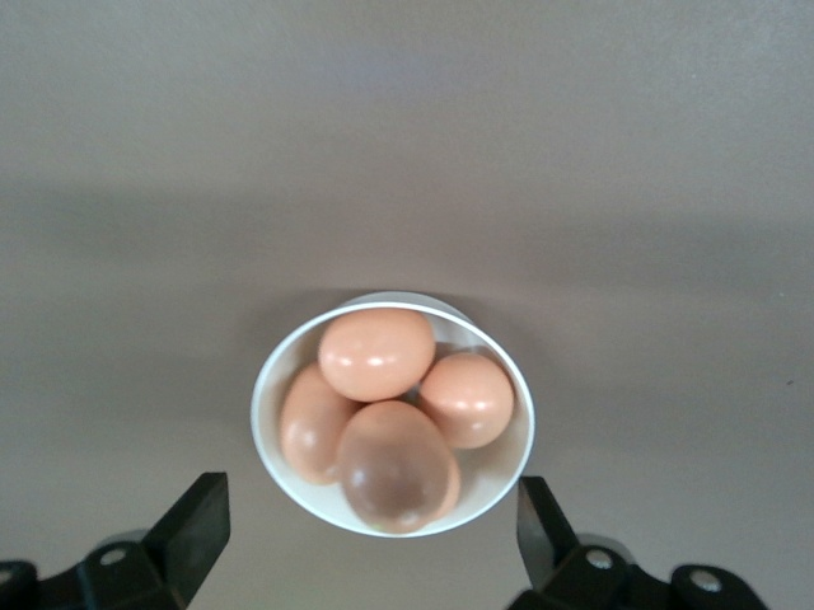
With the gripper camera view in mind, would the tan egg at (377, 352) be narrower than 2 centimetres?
No.
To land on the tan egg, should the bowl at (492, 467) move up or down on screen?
up
